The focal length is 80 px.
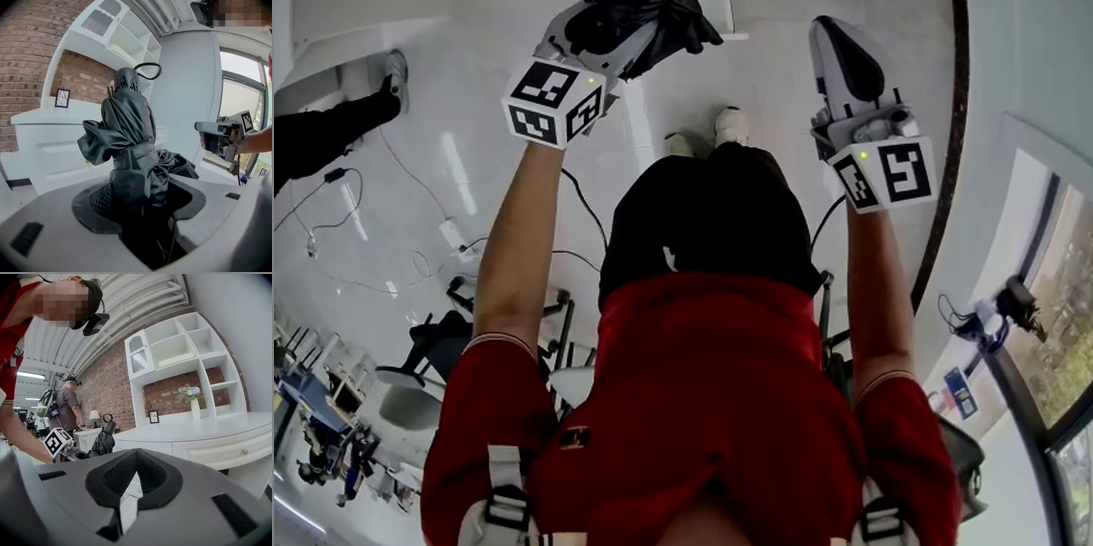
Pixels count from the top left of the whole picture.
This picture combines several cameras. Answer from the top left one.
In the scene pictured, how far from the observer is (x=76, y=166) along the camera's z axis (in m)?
0.226

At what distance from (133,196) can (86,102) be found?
0.823m

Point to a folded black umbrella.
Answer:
(127, 132)

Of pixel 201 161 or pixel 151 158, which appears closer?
pixel 151 158

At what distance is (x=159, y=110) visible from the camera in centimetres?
117.6

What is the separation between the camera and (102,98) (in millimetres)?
821

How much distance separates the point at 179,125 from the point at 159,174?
113.0 cm

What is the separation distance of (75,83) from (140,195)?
928mm

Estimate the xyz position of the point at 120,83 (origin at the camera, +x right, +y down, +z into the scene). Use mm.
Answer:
(-23, -78, 105)

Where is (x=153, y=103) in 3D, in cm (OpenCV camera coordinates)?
(27.7, -52.0, 122.6)

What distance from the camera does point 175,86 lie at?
1.003 m

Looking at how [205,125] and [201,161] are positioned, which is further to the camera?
[201,161]

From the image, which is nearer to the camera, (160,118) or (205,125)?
(205,125)

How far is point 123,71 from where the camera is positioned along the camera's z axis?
10.8cm

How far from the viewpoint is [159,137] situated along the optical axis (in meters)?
0.681

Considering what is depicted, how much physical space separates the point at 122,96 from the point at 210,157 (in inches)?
55.26

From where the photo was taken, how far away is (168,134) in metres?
1.126

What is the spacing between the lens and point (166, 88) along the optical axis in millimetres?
1082
